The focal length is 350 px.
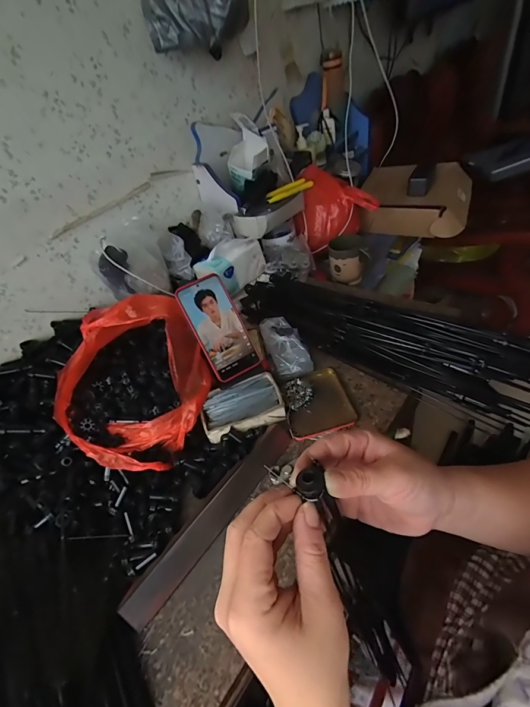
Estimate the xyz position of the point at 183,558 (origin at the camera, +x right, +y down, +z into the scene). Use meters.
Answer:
(-0.097, 0.246, 0.414)

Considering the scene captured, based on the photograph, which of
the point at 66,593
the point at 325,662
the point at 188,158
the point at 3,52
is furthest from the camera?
the point at 188,158

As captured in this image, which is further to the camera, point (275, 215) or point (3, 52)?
point (275, 215)

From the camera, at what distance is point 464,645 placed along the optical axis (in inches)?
14.76

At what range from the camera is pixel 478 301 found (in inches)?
55.71

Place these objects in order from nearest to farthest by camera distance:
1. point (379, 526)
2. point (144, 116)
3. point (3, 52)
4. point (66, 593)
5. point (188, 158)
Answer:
point (379, 526), point (66, 593), point (3, 52), point (144, 116), point (188, 158)

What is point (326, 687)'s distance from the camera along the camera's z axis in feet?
0.597

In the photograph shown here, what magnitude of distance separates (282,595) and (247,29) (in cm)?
113.1

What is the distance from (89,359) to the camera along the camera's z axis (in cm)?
56.0

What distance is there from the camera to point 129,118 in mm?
728

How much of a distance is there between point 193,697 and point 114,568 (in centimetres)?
15.6

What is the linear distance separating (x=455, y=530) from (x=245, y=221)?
29.64 inches

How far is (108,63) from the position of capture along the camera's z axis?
0.670 meters

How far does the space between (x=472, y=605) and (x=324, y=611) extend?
373 millimetres

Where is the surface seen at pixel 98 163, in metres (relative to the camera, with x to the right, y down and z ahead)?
(-0.341, -0.392, 0.710)

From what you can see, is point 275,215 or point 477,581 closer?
point 477,581

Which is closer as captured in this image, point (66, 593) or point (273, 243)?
point (66, 593)

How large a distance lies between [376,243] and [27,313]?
3.105 feet

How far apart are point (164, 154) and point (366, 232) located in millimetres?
601

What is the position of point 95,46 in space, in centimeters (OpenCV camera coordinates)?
(-31.8, -57.7, 64.8)

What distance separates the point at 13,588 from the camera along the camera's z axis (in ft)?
1.317

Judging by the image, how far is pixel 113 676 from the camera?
0.344m

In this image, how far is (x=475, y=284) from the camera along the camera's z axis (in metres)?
1.624
